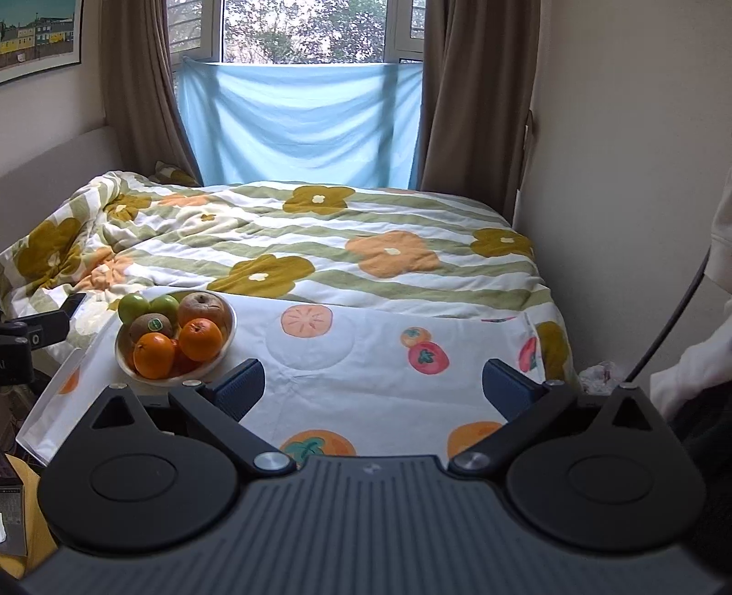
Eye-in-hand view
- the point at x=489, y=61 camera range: 120 cm
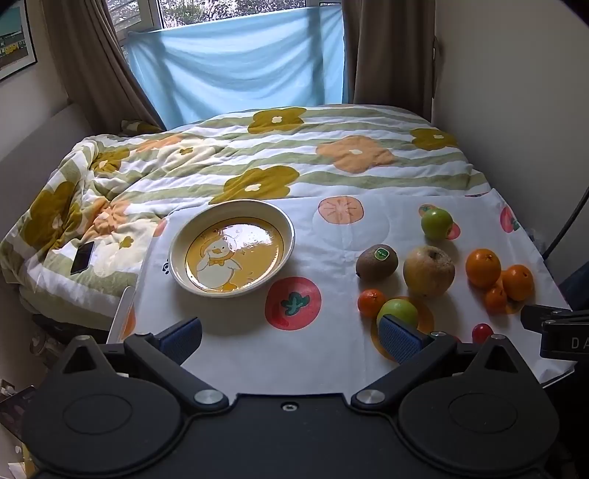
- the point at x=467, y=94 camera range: 92 cm
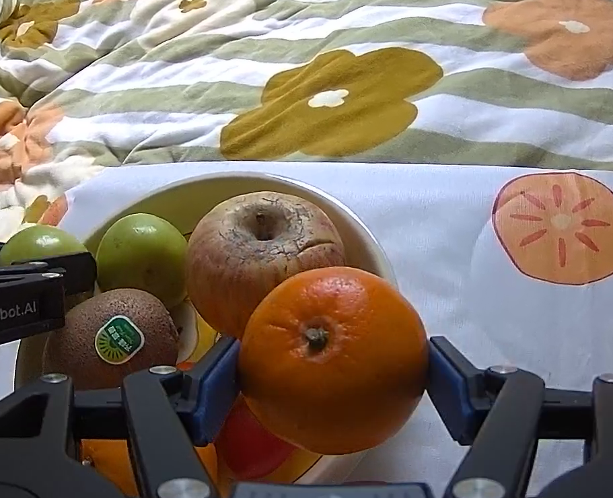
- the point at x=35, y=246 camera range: 22 cm
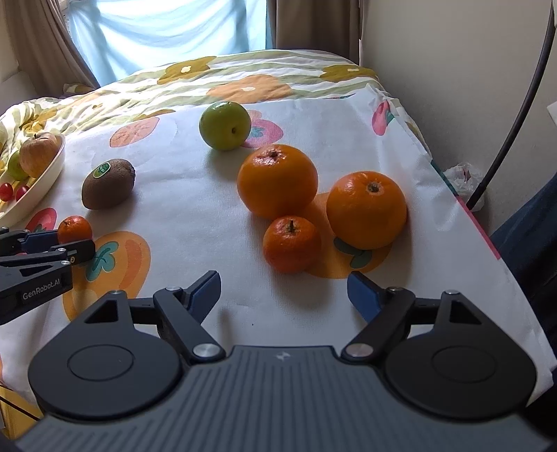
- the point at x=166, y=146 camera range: 29 cm
